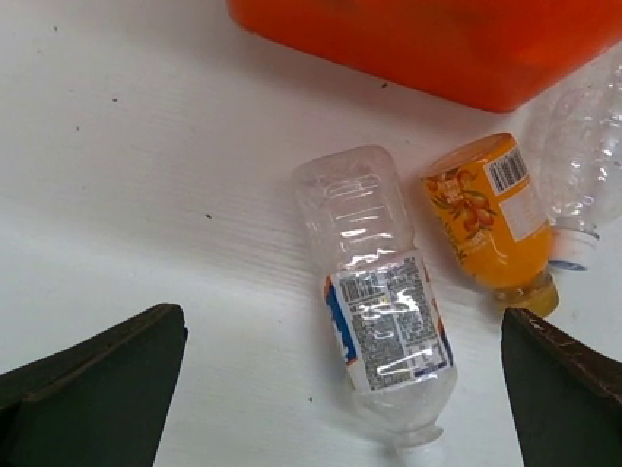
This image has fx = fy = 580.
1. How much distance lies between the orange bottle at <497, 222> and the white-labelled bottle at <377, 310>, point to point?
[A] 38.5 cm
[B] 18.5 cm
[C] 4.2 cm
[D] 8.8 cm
[D]
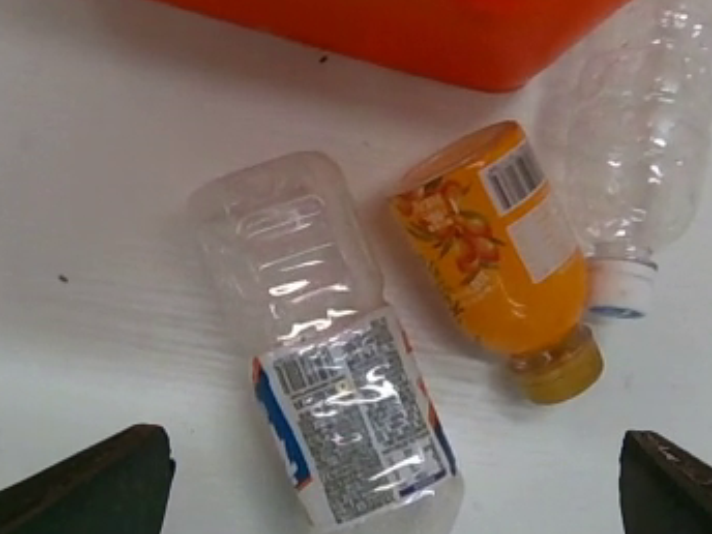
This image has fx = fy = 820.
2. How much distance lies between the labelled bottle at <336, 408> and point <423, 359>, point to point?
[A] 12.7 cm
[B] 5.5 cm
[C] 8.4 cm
[C]
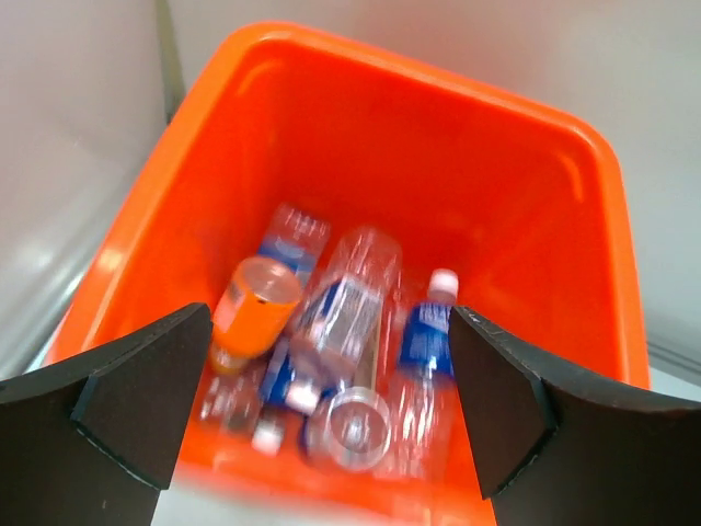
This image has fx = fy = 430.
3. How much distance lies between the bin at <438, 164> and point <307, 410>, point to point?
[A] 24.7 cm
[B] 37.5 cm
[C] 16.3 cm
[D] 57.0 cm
[A]
